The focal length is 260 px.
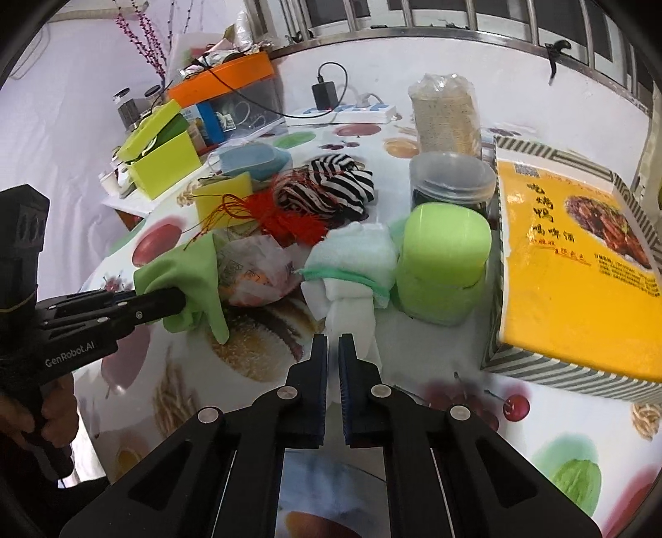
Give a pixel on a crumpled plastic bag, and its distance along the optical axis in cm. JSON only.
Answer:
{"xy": [253, 269], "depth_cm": 16.9}

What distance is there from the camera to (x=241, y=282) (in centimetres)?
16.7

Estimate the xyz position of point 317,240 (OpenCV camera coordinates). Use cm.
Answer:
(-1.0, -3.2, 21.4)

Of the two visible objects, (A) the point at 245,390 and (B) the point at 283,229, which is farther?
(B) the point at 283,229

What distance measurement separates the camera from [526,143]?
24.2 centimetres

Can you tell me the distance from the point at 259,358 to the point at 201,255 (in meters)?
0.08

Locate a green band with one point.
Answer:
(350, 276)

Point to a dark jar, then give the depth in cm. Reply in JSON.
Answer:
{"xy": [451, 182], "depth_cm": 15.6}

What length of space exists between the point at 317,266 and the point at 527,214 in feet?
0.71

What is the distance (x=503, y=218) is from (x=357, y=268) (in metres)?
0.17

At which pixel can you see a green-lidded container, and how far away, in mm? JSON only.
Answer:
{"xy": [443, 261], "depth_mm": 113}

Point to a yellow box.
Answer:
[579,273]

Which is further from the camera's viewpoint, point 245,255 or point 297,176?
point 297,176

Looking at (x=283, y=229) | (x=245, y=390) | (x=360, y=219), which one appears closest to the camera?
(x=245, y=390)

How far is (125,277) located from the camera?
10.16 inches

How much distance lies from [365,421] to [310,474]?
7.6cm

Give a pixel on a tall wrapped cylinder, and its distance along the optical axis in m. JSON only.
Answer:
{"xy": [445, 112], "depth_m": 0.168}

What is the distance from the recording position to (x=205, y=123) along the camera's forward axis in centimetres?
53.0

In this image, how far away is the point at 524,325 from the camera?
0.13 m

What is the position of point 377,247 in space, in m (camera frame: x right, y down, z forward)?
(0.030, -0.019, 0.153)

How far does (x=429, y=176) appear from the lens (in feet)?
0.54

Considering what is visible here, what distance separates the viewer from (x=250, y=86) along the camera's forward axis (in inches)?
19.78

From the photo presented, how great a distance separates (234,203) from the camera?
8.45 inches
